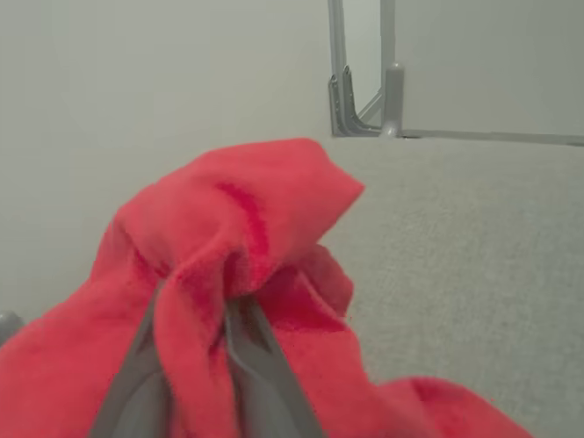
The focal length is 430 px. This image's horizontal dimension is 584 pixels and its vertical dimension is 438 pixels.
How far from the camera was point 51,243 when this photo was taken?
1.747 feet

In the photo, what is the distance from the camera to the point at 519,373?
225mm

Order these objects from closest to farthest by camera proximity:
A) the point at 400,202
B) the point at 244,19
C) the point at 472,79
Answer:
the point at 400,202
the point at 244,19
the point at 472,79

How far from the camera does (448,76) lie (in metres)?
1.040

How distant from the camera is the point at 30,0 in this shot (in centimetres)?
45.4

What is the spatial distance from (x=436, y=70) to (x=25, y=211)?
2.978 feet

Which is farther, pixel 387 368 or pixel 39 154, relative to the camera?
pixel 39 154

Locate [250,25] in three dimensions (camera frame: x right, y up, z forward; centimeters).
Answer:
(-7.8, 36.5, 83.0)

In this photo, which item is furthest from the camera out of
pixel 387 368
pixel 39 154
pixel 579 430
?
pixel 39 154

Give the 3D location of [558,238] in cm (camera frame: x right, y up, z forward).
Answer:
(17.1, -1.3, 31.7)

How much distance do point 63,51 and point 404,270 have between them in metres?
0.473

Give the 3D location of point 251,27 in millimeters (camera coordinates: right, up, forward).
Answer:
(-76, 362, 831)

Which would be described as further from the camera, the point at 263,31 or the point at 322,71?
the point at 322,71

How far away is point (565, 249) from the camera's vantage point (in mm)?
307

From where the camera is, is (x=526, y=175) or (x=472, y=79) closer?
(x=526, y=175)

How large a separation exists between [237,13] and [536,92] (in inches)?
24.64

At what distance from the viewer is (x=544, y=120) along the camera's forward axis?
996 mm

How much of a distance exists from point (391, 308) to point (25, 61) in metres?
0.476

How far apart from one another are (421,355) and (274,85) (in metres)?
0.794

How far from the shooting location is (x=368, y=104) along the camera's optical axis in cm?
122.2

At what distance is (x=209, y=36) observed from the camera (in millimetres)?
732

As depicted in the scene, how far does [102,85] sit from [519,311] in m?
0.537

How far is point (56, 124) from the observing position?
511 mm
